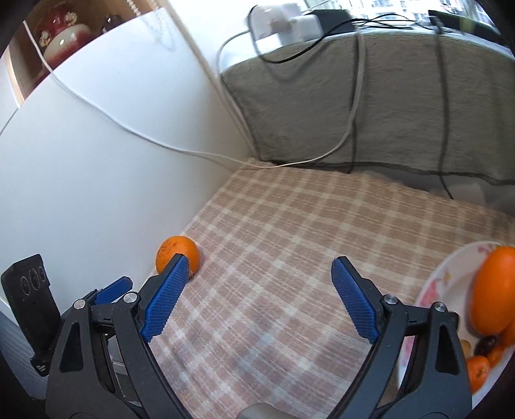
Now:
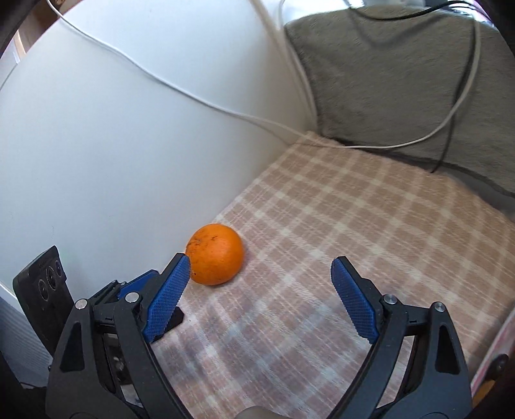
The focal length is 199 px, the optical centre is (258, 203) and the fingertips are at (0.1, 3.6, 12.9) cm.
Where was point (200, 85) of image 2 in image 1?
[158, 130]
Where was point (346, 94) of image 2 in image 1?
[271, 124]
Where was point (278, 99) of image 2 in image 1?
[220, 135]
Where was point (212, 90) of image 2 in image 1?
[168, 133]
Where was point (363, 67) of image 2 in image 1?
[279, 100]
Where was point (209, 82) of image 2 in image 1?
[165, 126]
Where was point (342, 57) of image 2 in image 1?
[263, 95]
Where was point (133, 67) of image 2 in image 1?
[106, 118]
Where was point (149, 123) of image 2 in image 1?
[122, 163]
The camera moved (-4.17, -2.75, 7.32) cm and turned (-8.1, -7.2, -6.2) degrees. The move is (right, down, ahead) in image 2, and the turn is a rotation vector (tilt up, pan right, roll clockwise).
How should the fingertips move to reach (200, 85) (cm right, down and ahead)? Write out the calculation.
Same point in image 1: (158, 130)
Lens distortion: too large to triangulate
Depth by eye ~ 20.8 cm
Right of the camera ~ -7.3 cm
Down from the camera ~ -14.7 cm
From the fingertips = (right, down, depth) - fingertips = (-7.3, -14.7, 20.8) - (0.1, 3.6, 12.9) = (-7.4, -18.3, 7.9) cm
Is that point where the fingertips would close? no
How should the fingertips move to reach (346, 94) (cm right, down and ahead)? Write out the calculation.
Same point in image 1: (271, 124)
Lens distortion: too large to triangulate
Depth by eye ~ 22.7 cm
Right of the camera ~ 12.2 cm
Down from the camera ~ -15.2 cm
From the fingertips = (right, down, depth) - fingertips = (12.2, -15.2, 22.7) - (0.1, 3.6, 12.9) = (12.1, -18.8, 9.8) cm
Is that point where the fingertips would close? no
